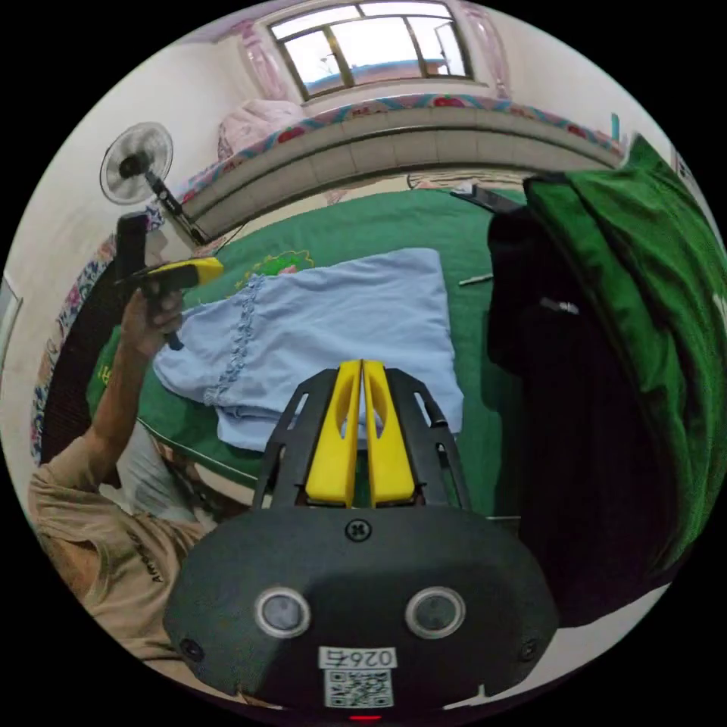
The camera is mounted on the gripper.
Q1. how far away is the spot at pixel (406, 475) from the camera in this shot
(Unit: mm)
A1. 65

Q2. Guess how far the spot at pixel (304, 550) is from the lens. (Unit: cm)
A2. 4.0

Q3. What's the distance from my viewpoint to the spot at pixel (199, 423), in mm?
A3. 407

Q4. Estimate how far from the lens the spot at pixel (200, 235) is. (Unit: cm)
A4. 117.8

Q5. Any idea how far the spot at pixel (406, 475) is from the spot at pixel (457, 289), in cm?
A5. 37.7

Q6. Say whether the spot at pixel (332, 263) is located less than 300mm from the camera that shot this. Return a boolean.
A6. False

